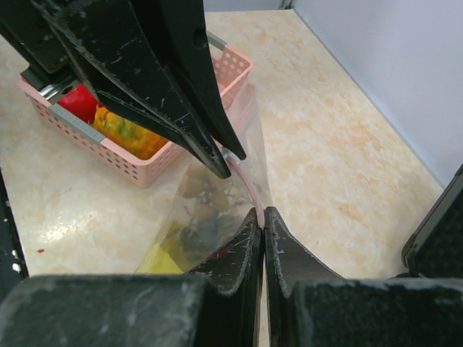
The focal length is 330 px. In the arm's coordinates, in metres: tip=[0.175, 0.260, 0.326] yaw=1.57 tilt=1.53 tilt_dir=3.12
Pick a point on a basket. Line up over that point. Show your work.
Basket: at (123, 167)
Where the gripper would land: (181, 339)
Offset right in the image ≈ -0.114 m
Offset up in the image ≈ 0.198 m
Image right, in the arm's axes = (cos(yaw), sin(yaw)) = (cos(1.57), sin(1.57)) = (0.001, 1.000)
Image up, in the arm's axes = (-sin(yaw), cos(yaw)) = (-1.000, 0.001)
Move = offset right * image right + offset up * image up = -0.114 * (0.001, 1.000) + 0.198 * (-1.000, 0.001) = (-0.198, -0.114) m
Goal = tip + move = (0.175, 0.260) + (-0.198, -0.114) = (-0.023, 0.146) m
Length of the move = sqrt((-0.198)^2 + (-0.114)^2) = 0.228 m
Already lined up (within 0.02 m)? 0.228 >= 0.02, so no
